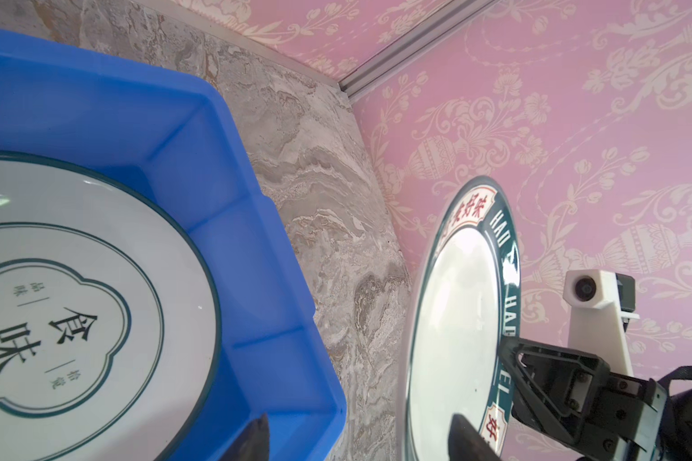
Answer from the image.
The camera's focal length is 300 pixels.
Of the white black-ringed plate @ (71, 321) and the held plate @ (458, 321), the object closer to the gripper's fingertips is the held plate.
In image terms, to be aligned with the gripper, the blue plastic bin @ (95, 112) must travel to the right.
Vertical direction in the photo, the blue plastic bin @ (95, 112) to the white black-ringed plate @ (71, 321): down.
